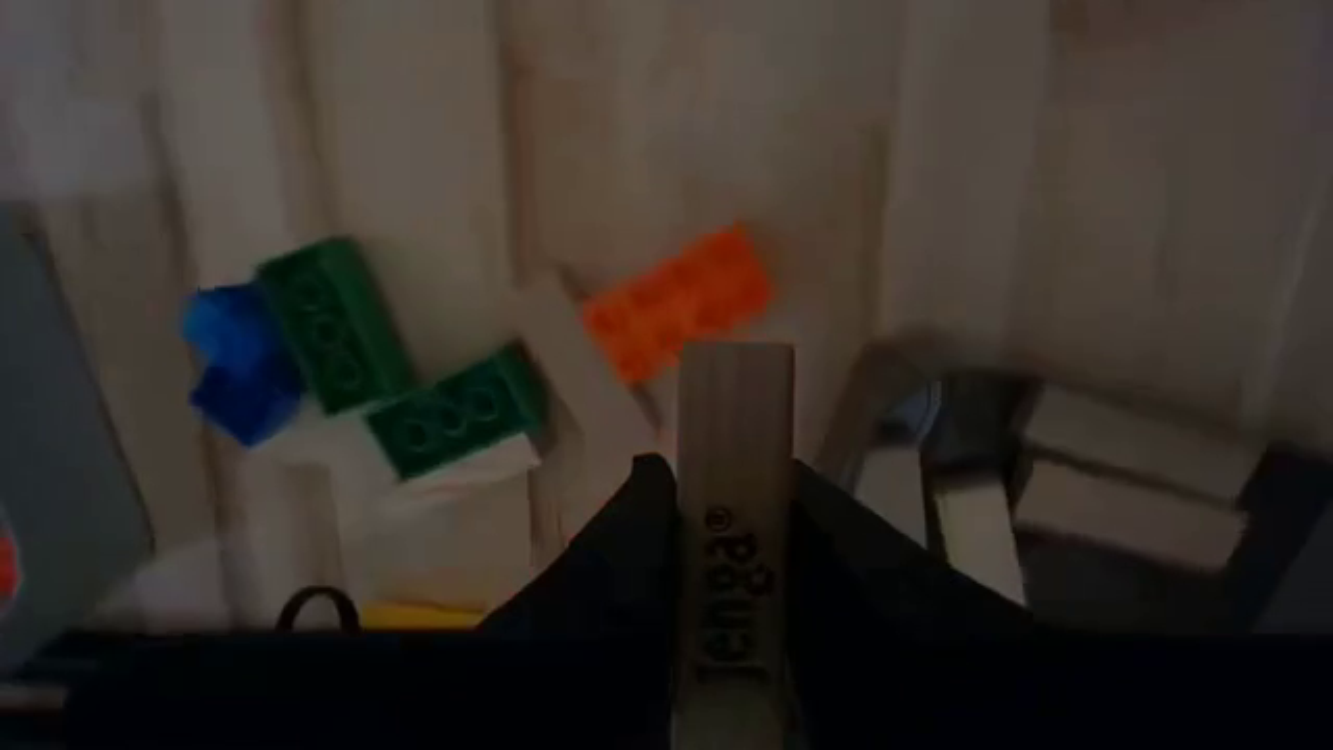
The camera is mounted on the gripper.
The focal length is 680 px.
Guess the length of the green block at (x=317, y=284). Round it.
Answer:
around 0.06m
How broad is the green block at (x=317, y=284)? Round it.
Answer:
around 0.04m
